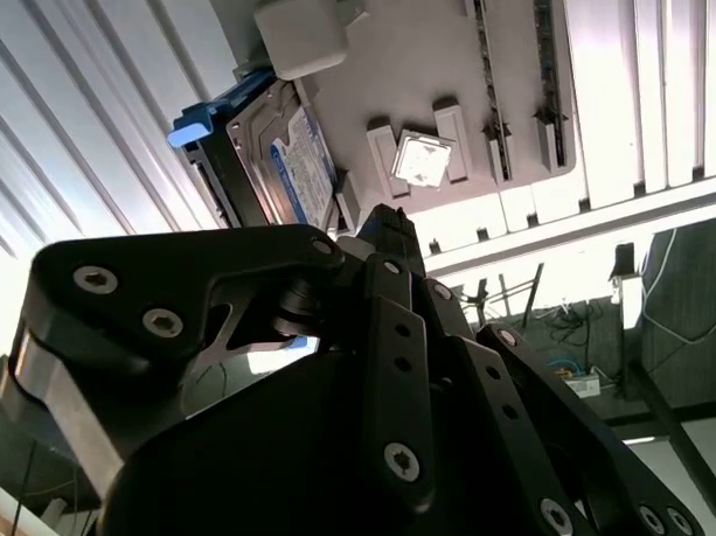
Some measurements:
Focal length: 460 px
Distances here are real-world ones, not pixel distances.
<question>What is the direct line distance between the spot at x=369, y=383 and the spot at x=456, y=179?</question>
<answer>27.9 centimeters</answer>
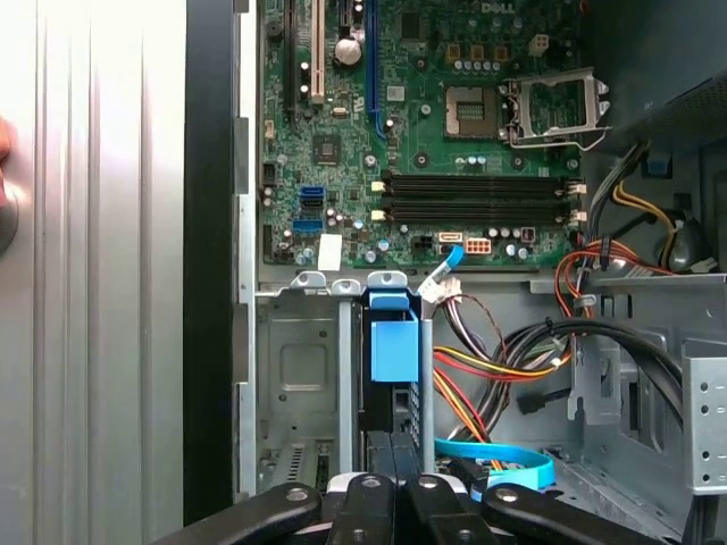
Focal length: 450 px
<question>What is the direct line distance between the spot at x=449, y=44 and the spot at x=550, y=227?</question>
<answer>16.1 centimeters</answer>
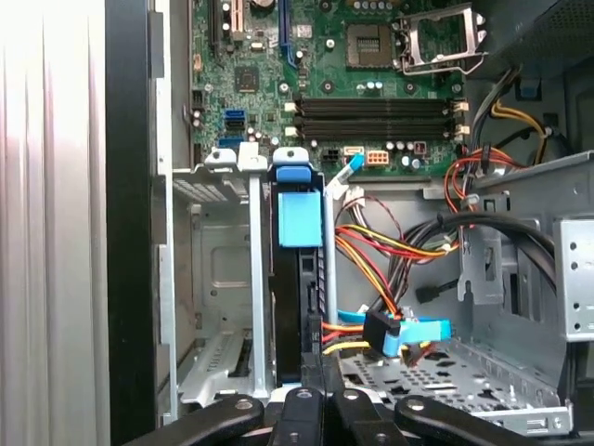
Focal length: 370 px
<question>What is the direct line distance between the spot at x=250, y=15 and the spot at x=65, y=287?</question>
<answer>29.2 centimeters</answer>
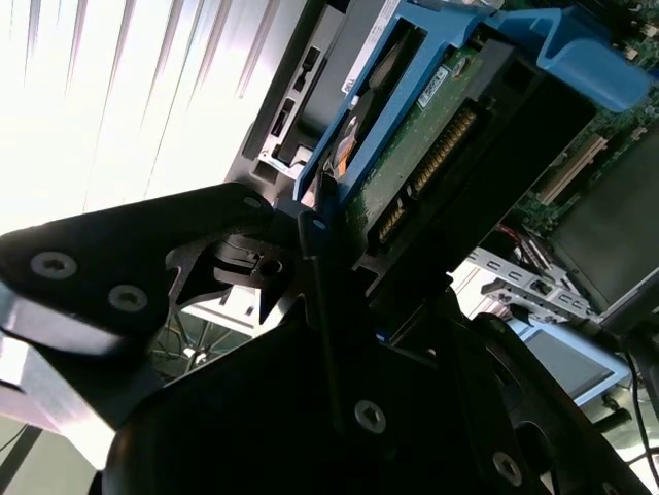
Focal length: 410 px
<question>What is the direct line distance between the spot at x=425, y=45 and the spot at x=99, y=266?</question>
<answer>11.4 centimeters</answer>
